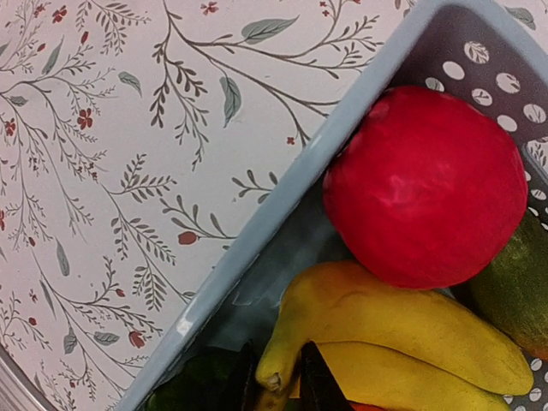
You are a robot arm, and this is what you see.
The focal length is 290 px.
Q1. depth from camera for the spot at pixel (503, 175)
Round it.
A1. Depth: 7 centimeters.

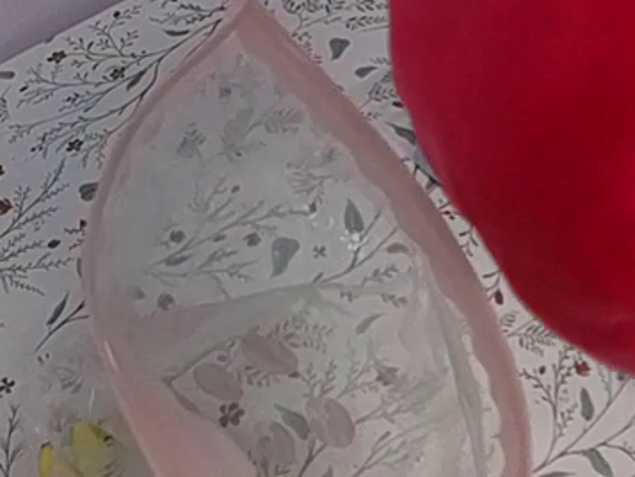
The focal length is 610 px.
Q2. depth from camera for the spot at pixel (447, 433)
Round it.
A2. Depth: 35 centimeters.

